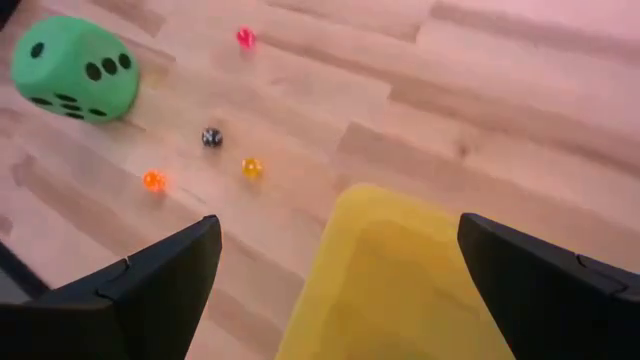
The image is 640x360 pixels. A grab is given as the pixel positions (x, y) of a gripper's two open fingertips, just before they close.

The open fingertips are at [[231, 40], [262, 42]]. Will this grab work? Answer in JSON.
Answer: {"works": true}

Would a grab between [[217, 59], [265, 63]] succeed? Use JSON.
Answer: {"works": false, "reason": "misses"}

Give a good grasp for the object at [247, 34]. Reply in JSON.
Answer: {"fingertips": [[233, 51], [261, 28]]}

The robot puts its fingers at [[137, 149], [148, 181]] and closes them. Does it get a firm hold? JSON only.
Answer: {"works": false, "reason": "finger_hits_object"}

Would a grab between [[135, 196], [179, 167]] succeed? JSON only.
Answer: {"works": true}

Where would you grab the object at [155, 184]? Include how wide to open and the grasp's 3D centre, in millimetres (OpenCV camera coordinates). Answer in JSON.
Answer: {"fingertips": [[150, 199], [164, 163]], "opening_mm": 38, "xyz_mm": [-160, 3, 323]}

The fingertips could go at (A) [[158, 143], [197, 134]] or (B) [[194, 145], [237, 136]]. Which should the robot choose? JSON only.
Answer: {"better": "B", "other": "misses"}

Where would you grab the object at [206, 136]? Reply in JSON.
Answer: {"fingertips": [[204, 157], [226, 123]]}

